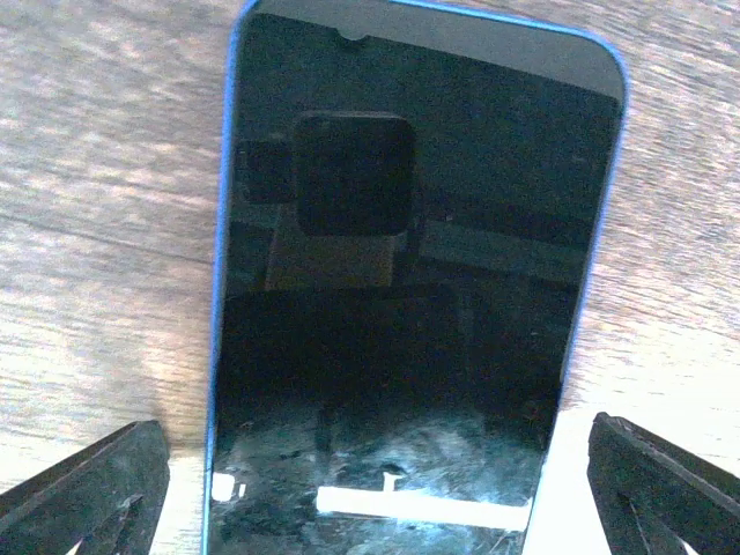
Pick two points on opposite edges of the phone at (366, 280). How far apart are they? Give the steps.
Physical size ≈ 7.6 cm
Edge pixels: (215, 271), (583, 295)
Size in the image = √((583 − 215)² + (295 − 271)²) = 369 px
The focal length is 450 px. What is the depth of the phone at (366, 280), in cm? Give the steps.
Depth = focal length × physical size ÷ size in the image = 450 × 7.6 ÷ 369 = 9.3 cm
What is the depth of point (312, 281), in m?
0.09
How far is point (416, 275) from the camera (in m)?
0.09
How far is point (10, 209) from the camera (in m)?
0.09
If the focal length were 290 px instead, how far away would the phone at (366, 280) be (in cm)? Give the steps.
Depth = focal length × physical size ÷ size in the image = 290 × 7.6 ÷ 369 = 6.0 cm
